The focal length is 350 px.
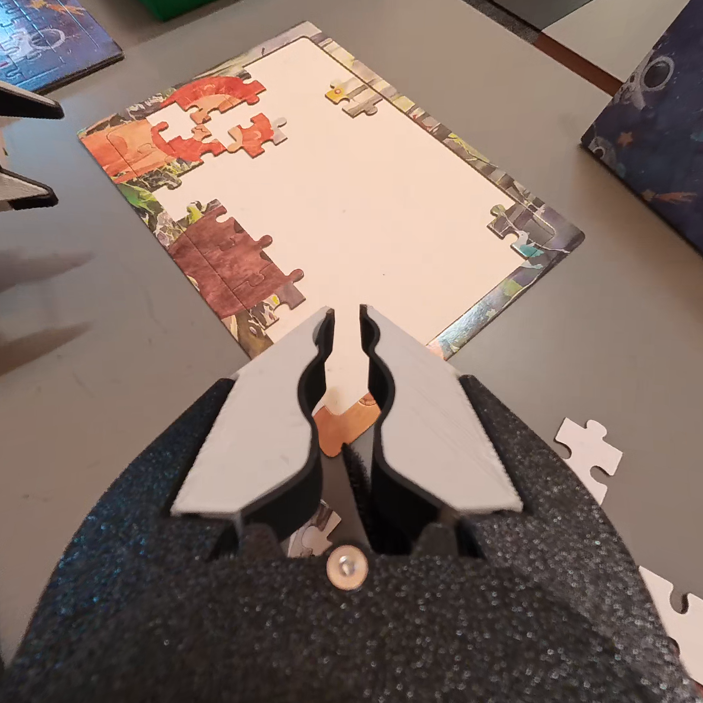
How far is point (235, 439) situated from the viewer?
0.078 metres

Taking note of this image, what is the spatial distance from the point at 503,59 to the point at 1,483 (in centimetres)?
44.7

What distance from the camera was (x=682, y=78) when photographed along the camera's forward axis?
0.641 ft

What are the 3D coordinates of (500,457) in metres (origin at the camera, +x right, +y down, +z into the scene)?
(0.031, 0.022, 0.073)

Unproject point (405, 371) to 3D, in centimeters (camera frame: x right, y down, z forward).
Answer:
(1.5, 0.5, 9.8)

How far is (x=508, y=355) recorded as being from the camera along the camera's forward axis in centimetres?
19.9

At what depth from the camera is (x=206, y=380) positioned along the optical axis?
0.640 feet

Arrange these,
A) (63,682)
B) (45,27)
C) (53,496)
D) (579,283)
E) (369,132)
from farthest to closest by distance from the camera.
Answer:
1. (45,27)
2. (369,132)
3. (579,283)
4. (53,496)
5. (63,682)

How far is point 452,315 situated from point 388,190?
102 millimetres

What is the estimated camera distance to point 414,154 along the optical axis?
9.87 inches

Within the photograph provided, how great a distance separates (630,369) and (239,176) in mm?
277

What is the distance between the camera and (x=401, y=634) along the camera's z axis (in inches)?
1.79

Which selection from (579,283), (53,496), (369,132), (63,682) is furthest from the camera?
(369,132)

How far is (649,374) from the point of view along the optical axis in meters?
0.195

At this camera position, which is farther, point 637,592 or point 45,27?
point 45,27

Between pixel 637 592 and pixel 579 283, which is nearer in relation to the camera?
pixel 637 592

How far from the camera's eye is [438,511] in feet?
0.212

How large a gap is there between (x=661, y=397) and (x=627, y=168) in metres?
0.157

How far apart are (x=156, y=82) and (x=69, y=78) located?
0.068 m

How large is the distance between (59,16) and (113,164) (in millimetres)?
188

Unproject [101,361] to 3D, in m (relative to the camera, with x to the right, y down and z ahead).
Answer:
(-0.142, 0.005, 0.199)

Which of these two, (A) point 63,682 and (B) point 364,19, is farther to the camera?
(B) point 364,19

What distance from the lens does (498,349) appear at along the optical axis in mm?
201
